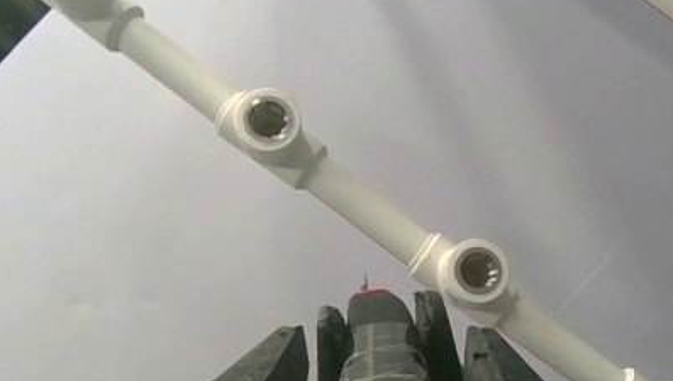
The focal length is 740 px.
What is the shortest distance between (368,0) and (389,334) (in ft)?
2.237

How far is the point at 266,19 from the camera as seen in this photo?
2.627 ft

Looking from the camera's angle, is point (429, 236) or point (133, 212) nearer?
point (429, 236)

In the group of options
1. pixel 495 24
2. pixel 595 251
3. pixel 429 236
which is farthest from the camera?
pixel 495 24

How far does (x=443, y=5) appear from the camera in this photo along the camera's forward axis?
792mm

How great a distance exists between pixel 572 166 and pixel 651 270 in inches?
5.37

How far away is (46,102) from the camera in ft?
2.642

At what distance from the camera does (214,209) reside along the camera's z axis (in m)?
0.775

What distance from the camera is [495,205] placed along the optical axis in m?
0.750

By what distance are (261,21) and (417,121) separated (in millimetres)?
194

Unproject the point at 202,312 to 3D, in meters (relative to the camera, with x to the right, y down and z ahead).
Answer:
(-0.134, 0.125, 0.757)

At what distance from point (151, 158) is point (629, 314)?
1.705 feet

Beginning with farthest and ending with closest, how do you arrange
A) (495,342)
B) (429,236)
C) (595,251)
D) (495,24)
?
(495,24)
(595,251)
(429,236)
(495,342)

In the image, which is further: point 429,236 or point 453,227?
point 453,227

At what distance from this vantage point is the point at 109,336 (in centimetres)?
75.9

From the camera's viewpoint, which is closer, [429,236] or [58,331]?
[429,236]

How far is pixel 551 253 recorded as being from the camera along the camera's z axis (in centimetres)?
73.9

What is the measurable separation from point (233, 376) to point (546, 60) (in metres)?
0.722

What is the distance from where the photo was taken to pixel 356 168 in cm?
76.6

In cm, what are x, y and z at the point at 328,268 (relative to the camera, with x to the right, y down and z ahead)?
(-0.7, 8.1, 75.7)

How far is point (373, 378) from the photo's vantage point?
13.7 centimetres

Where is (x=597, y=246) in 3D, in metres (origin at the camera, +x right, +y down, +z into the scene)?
(0.271, 0.057, 0.737)

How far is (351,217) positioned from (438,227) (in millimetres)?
307
